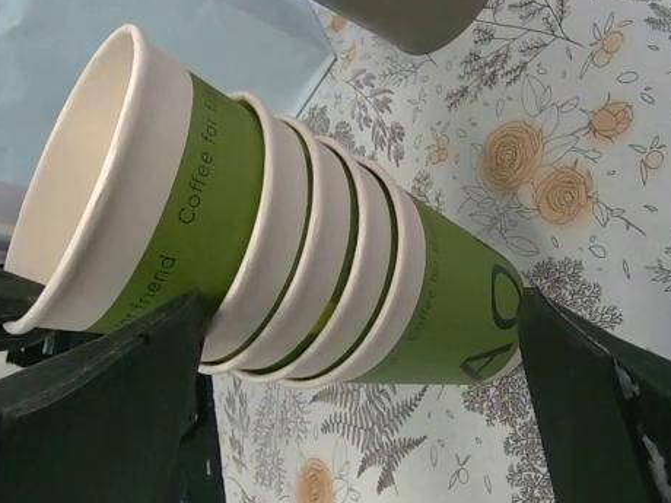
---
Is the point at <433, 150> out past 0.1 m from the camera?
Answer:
yep
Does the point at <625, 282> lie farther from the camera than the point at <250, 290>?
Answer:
yep
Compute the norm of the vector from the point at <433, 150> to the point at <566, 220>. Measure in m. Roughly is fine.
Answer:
0.10 m
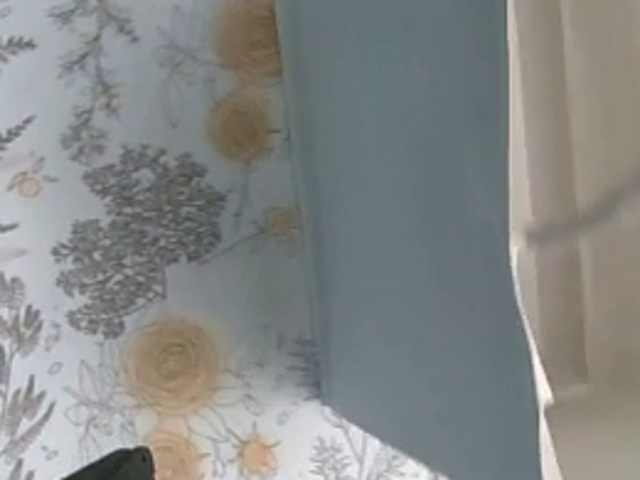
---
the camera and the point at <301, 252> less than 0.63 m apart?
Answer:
yep
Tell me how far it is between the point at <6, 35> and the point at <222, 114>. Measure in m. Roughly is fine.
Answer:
0.09 m
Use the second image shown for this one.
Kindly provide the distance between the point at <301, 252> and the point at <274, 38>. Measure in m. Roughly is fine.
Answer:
0.09 m
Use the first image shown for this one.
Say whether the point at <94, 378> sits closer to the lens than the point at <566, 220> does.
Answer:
yep
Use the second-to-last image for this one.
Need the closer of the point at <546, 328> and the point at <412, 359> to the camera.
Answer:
the point at <546, 328>
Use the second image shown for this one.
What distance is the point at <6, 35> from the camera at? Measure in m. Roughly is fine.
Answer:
0.40 m
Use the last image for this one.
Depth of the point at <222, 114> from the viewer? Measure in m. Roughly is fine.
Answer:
0.43 m
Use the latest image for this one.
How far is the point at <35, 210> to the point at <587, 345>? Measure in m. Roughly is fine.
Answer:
0.23 m
